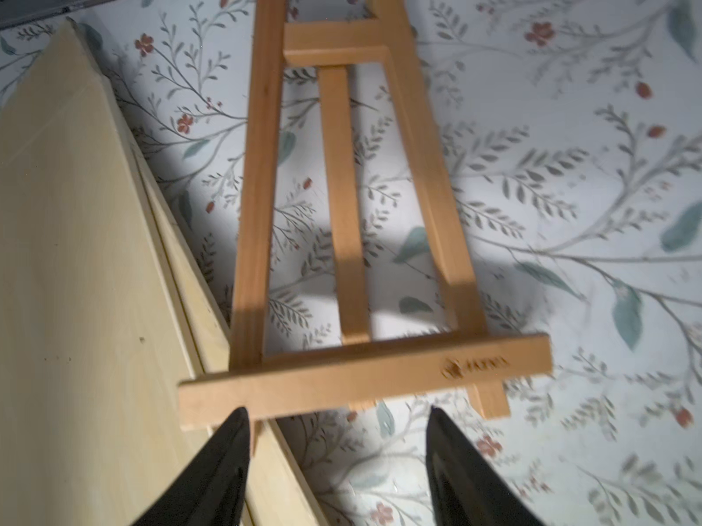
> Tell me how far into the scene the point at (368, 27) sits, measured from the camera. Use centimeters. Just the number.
17.4
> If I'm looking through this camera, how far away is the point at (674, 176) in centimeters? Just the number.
17.4
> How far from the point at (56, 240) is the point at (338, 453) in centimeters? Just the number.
26.0
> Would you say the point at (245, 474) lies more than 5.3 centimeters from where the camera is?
Yes
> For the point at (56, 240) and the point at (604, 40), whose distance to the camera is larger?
point at (56, 240)
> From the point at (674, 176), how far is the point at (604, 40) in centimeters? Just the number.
8.4
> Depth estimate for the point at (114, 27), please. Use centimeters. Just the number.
24.2
